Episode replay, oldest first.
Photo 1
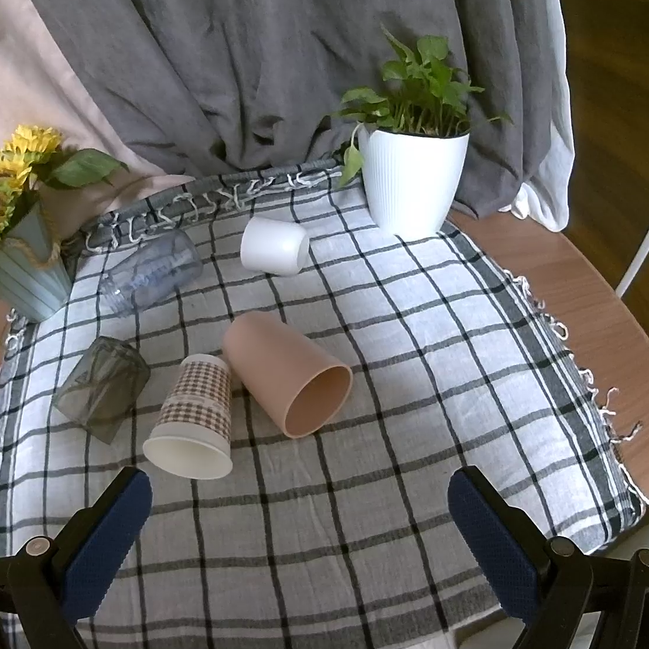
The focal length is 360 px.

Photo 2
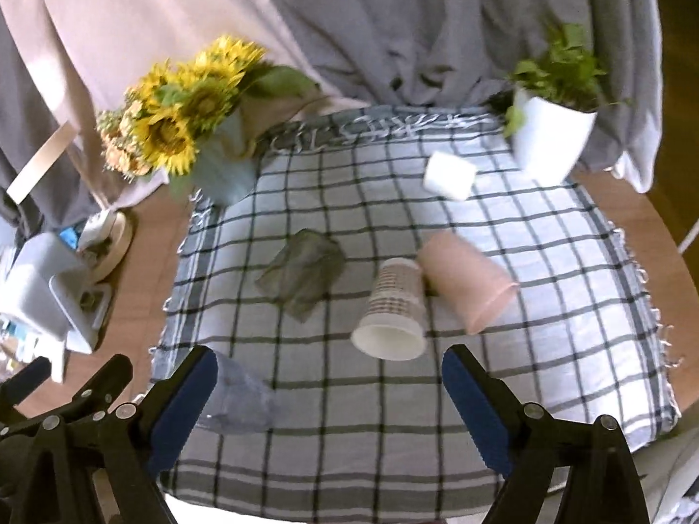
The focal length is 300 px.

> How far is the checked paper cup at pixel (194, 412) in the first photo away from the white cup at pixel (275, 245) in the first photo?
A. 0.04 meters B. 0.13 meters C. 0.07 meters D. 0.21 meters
D
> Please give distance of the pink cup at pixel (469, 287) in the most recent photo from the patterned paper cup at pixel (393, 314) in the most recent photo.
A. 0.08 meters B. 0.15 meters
A
